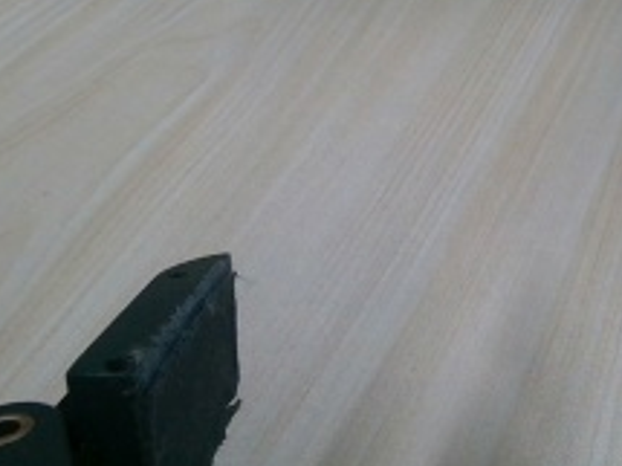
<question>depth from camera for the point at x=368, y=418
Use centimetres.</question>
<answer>13.2 centimetres.</answer>
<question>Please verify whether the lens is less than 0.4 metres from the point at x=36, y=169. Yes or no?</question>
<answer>Yes.</answer>
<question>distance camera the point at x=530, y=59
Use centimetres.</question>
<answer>20.1 centimetres.</answer>
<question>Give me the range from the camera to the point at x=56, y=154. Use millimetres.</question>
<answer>186 millimetres.</answer>
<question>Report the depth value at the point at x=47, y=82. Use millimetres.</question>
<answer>205 millimetres.</answer>
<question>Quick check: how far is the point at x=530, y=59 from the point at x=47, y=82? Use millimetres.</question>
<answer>153 millimetres.</answer>
